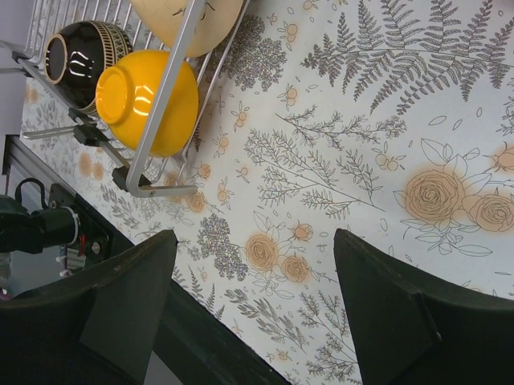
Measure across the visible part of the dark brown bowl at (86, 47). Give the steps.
Physical size ≈ 9.4 cm
Edges: (61, 95), (103, 22)
Size in pixels = √((103 - 61)² + (95 - 22)²) = 84 px
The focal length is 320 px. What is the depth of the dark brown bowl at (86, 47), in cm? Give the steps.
Depth = focal length × physical size / size in pixels = 320 × 9.4 / 84 = 35.8 cm
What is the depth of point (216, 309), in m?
0.377
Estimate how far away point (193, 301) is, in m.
0.398
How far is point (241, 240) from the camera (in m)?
0.348
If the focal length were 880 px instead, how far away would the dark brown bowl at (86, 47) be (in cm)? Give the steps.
Depth = focal length × physical size / size in pixels = 880 × 9.4 / 84 = 98.5 cm
